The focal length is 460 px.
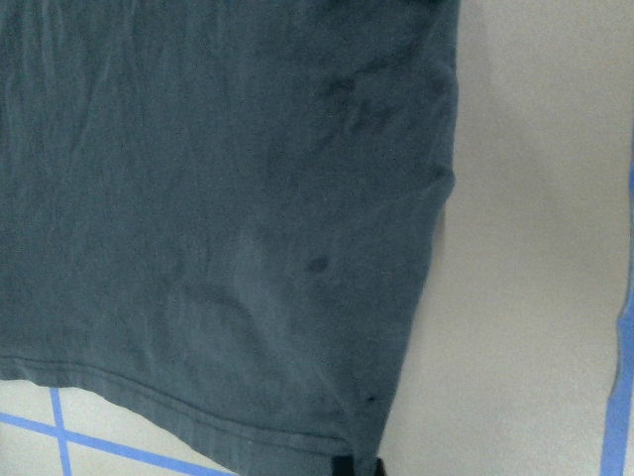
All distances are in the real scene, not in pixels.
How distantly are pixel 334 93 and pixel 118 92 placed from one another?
146mm

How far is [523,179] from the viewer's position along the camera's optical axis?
215 mm

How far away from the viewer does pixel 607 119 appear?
0.649 ft

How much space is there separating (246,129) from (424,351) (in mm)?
158

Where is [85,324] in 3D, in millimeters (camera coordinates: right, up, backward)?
(-171, -65, -336)

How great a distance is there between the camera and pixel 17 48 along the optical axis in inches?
12.30

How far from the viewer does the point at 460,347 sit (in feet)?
0.789

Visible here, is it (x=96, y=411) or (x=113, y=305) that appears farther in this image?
(x=96, y=411)

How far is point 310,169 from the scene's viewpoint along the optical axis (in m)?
0.251

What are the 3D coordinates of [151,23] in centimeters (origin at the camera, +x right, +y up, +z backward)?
(-9.9, 12.6, -27.1)

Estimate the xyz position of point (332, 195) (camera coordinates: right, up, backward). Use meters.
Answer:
(0.008, 0.022, -0.247)

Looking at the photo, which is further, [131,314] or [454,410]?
[131,314]

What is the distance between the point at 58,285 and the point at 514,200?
0.316 metres

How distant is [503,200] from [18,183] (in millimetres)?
334

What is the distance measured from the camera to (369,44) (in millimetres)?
227

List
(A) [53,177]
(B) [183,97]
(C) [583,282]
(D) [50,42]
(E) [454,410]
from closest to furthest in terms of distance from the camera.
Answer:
(C) [583,282] → (E) [454,410] → (B) [183,97] → (D) [50,42] → (A) [53,177]

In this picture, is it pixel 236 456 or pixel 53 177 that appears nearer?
pixel 236 456

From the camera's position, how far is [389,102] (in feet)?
0.746

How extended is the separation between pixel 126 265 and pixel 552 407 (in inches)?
10.60

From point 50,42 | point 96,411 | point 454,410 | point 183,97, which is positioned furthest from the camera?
point 96,411

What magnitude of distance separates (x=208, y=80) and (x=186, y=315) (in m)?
0.146

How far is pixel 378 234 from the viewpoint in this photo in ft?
0.775

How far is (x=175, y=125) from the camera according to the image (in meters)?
0.279
